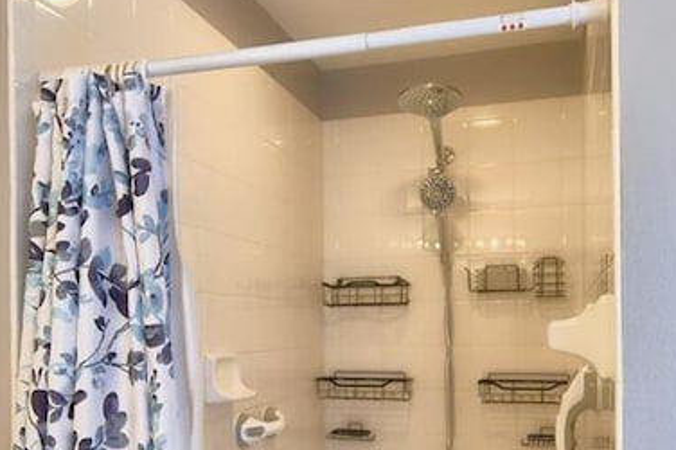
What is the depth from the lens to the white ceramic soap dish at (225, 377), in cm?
171.7
